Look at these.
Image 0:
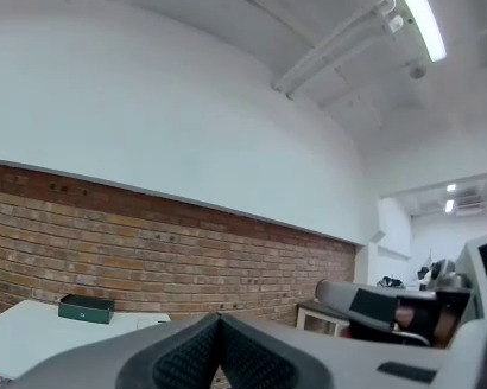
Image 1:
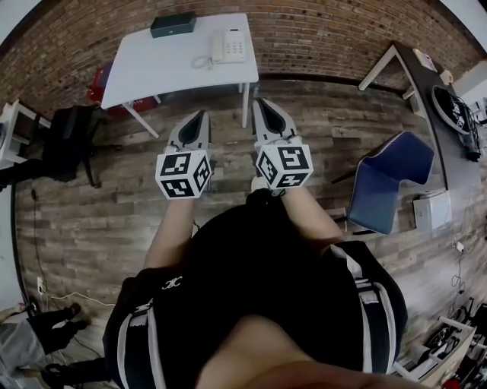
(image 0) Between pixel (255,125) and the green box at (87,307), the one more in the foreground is the green box at (87,307).
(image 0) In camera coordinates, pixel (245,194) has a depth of 4.0 ft.
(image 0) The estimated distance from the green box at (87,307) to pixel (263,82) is 7.4 ft.
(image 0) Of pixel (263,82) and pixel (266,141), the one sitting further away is pixel (263,82).
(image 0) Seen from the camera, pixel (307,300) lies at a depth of 5.1 ft.
